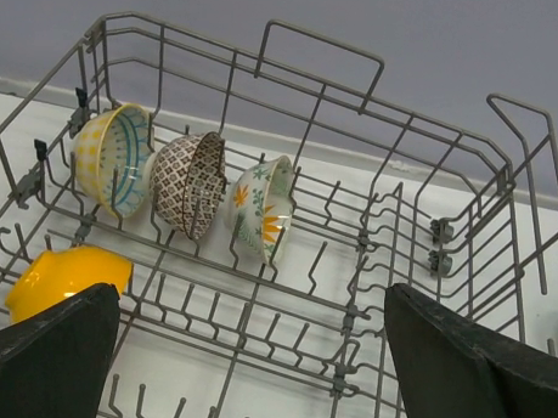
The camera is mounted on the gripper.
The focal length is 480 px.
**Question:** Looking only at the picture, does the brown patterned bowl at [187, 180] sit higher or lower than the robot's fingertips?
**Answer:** Higher.

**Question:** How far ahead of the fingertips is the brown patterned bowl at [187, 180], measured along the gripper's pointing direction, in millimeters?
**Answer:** 256 millimeters.

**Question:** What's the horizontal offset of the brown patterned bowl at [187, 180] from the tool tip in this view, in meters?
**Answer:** 0.074 meters to the left.

